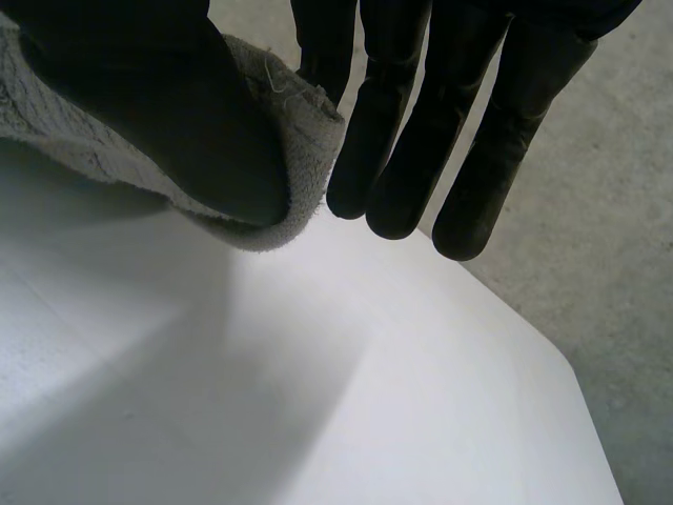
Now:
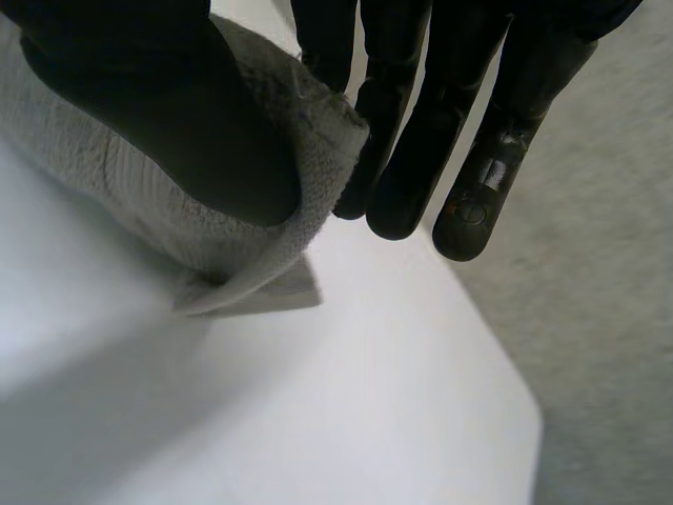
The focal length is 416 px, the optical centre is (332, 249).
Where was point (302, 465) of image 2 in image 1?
[357, 472]
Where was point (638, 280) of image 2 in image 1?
[617, 186]
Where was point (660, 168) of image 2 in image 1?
[603, 68]
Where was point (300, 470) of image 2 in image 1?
[357, 479]
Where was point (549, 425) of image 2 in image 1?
[577, 370]
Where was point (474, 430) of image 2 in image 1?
[520, 387]
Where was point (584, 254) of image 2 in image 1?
[556, 177]
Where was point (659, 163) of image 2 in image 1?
[600, 64]
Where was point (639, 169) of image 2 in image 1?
[583, 76]
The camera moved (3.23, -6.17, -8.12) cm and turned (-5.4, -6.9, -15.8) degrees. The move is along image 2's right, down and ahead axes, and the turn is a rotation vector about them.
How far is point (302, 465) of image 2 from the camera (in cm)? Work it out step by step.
Match in image 1: (357, 472)
Lens distortion: small
Without the rotation = (357, 472) rotated by (5.4, 6.9, 15.8) degrees = (351, 430)
Parallax in x = 351 − 302 = 49 px
Pixels from centre = 351 − 332 = 19 px
Depth = (focal length × move right − pixels from centre × move ahead) ÷ parallax = (416 × 3.23 − 19 × (-8.12)) ÷ 49 = (1343.68 − (-154.28)) ÷ 49 = 1497.96 ÷ 49 = 30.6 cm
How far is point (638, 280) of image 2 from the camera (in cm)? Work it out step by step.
Match in image 1: (617, 186)
Lens distortion: small
Without the rotation = (617, 186) rotated by (5.4, 6.9, 15.8) degrees = (714, 234)
Parallax in x = 714 − 638 = 76 px
Pixels from centre = 714 − 332 = 382 px
Depth = (focal length × move right − pixels from centre × move ahead) ÷ parallax = (416 × 3.23 − 382 × (-8.12)) ÷ 76 = (1343.68 − (-3101.84)) ÷ 76 = 4445.52 ÷ 76 = 58.5 cm
